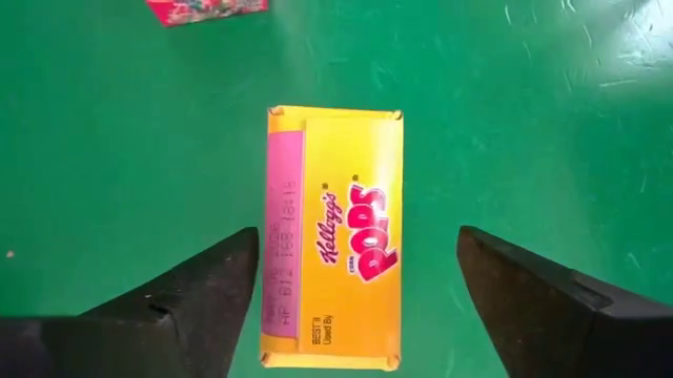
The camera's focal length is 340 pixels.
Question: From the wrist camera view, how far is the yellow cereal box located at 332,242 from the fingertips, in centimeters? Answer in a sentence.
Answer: From the fingertips, the distance to the yellow cereal box located at 332,242 comes to 1.9 centimeters.

